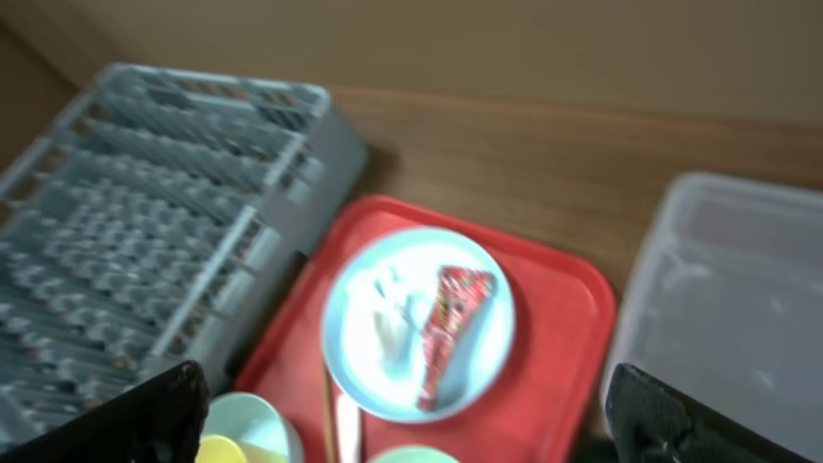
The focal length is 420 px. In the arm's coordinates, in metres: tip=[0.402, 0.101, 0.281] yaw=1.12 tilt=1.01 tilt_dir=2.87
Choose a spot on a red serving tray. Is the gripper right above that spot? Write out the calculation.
Red serving tray: at (518, 425)
Where the gripper would land: (510, 456)
Offset right in the picture ≈ 0.010 m
Offset up in the picture ≈ 0.023 m
Picture right, in the arm's axes = (cos(yaw), sin(yaw)) = (cos(1.12), sin(1.12)) = (0.436, 0.900)
Picture up, in the arm's axes = (-sin(yaw), cos(yaw)) = (-0.900, 0.436)
Move = offset right × picture right + offset up × picture up = 0.010 × (0.436, 0.900) + 0.023 × (-0.900, 0.436) = (-0.016, 0.019) m
Goal = tip + move = (0.402, 0.101) + (-0.016, 0.019) = (0.386, 0.120) m
Length of the move = √((-0.016)² + 0.019²) = 0.025 m
Lined up (within 0.02 m)? 0.025 ≥ 0.02, so no
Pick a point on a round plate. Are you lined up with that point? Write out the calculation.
Round plate: at (416, 250)
Where the gripper would land: (510, 456)
Offset right in the picture ≈ -0.072 m
Offset up in the picture ≈ 0.190 m
Picture right, in the arm's axes = (cos(yaw), sin(yaw)) = (cos(1.12), sin(1.12)) = (0.436, 0.900)
Picture up, in the arm's axes = (-sin(yaw), cos(yaw)) = (-0.900, 0.436)
Move = offset right × picture right + offset up × picture up = -0.072 × (0.436, 0.900) + 0.190 × (-0.900, 0.436) = (-0.202, 0.018) m
Goal = tip + move = (0.402, 0.101) + (-0.202, 0.018) = (0.200, 0.119) m
Length of the move = √((-0.202)² + 0.018²) = 0.203 m
Lined up (within 0.02 m)? 0.203 ≥ 0.02, so no
